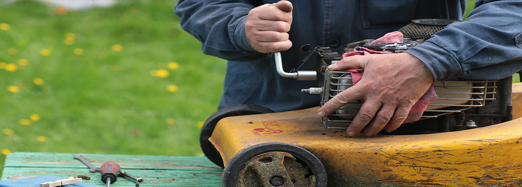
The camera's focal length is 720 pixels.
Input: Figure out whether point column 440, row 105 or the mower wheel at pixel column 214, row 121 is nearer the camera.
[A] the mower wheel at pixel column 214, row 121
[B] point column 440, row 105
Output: B
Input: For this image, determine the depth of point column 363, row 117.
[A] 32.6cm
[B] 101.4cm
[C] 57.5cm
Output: B
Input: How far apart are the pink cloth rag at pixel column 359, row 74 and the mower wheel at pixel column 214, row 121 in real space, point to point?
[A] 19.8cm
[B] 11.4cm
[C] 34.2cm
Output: C
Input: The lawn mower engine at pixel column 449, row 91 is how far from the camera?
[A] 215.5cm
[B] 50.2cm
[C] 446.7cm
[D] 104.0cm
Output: D
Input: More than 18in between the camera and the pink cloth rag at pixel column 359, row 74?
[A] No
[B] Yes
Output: B
